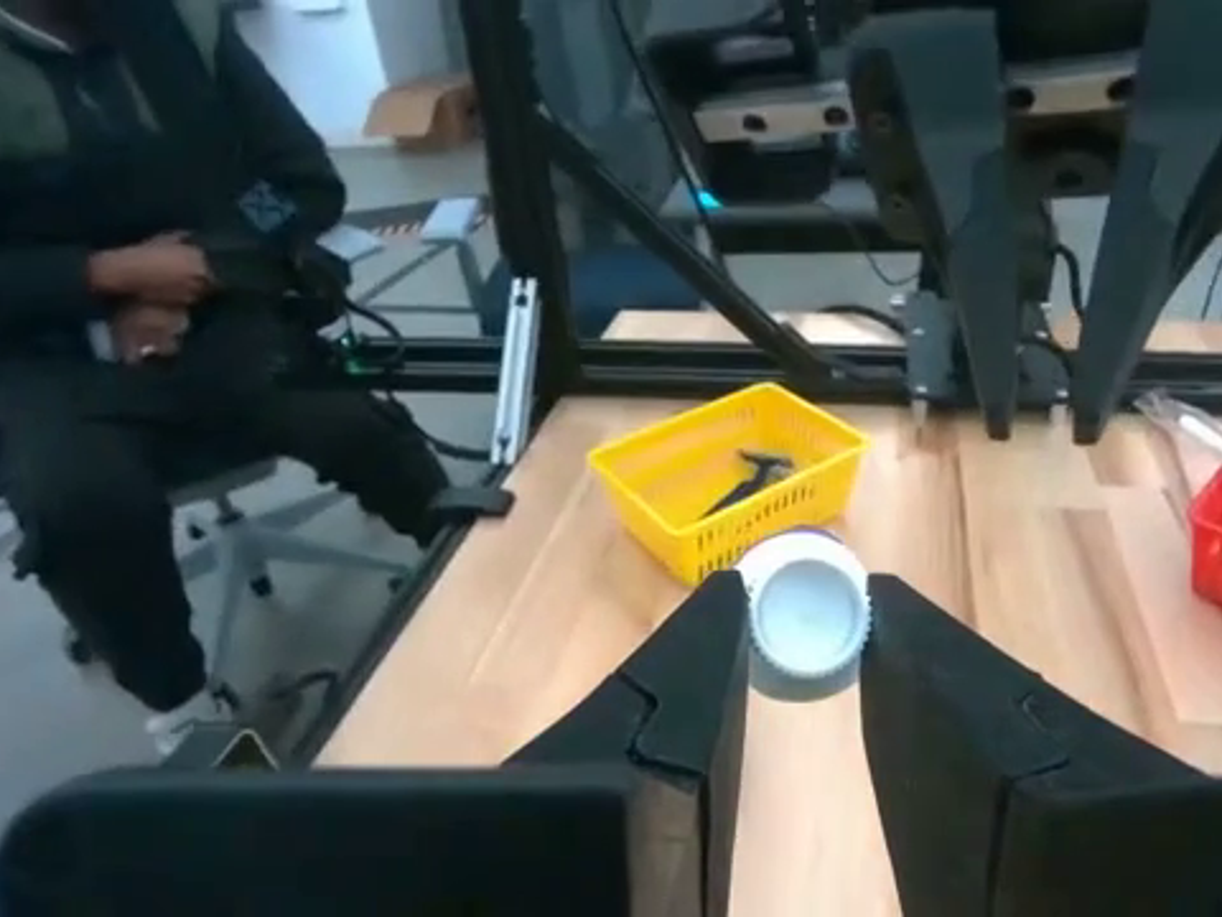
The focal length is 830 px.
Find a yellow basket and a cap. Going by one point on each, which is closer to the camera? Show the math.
Yellow basket: at (673, 467), depth ~ 57.0 cm
Cap: at (803, 571), depth ~ 9.8 cm
Comparison: 9.8 < 57.0
Closer: cap
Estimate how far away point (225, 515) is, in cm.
171.8
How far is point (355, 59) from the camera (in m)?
4.982
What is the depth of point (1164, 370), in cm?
67.4
